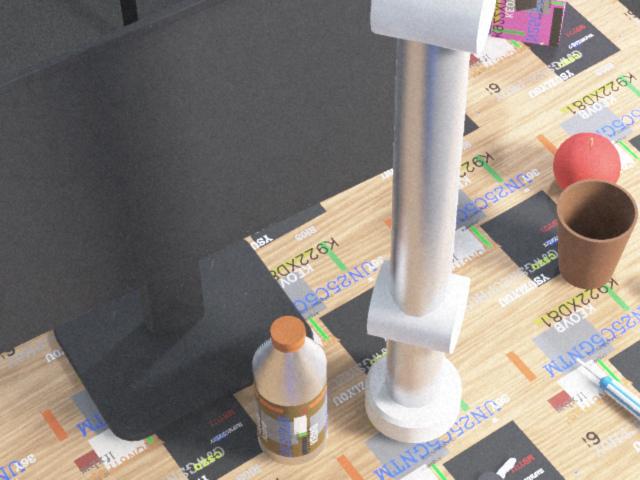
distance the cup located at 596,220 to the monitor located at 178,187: 0.5m
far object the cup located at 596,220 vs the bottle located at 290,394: The cup
